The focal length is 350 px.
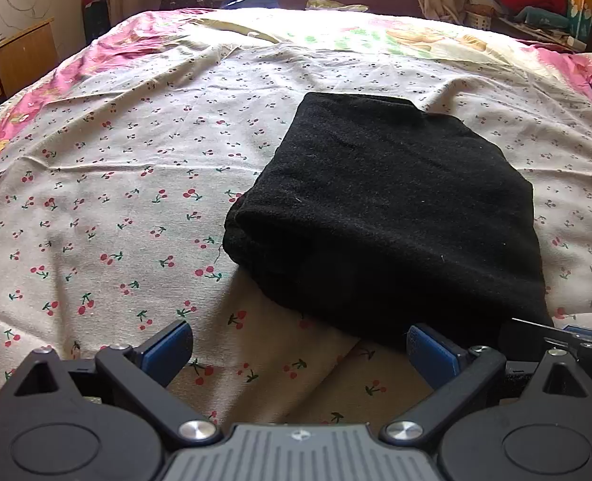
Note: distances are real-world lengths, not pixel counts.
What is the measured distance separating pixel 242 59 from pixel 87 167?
1.207 ft

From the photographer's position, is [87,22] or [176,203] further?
[87,22]

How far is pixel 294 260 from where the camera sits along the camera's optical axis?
19.3 cm

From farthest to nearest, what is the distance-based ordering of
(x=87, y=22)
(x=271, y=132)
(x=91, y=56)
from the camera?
(x=87, y=22)
(x=91, y=56)
(x=271, y=132)

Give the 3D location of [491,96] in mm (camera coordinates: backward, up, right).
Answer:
(-479, 235, 318)

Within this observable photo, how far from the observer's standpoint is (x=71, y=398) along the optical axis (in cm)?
6.2

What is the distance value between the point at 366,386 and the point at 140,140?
34.8 centimetres

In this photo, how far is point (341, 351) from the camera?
203 millimetres

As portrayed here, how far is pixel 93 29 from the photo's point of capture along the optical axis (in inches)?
69.29

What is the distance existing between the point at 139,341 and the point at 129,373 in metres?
0.138

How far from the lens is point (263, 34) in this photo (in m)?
0.672

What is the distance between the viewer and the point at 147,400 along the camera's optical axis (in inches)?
2.69

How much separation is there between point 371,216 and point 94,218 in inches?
8.94

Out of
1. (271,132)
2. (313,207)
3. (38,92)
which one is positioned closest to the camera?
(313,207)

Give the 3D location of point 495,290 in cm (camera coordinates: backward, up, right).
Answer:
(-16.8, -2.7, 10.7)

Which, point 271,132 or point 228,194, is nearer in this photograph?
point 228,194

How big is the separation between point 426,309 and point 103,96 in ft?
1.697

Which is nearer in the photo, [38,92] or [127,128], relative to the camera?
[127,128]

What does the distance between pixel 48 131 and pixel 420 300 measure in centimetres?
50.4

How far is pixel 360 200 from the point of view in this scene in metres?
0.214

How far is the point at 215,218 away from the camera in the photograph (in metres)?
0.275

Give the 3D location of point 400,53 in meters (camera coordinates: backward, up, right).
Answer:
(-0.610, 0.371, 0.207)

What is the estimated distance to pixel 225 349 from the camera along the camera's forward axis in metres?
0.206
